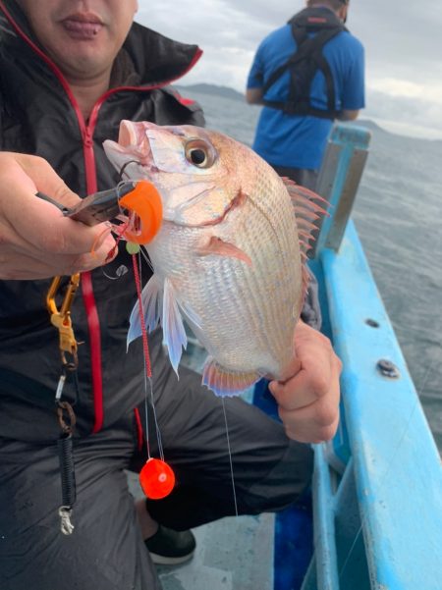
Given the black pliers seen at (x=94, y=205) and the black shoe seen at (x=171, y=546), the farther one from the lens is the black shoe.
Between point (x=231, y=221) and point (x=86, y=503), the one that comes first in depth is point (x=231, y=221).
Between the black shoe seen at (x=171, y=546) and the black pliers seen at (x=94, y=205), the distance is 814 mm.
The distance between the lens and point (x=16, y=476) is 1060 mm.
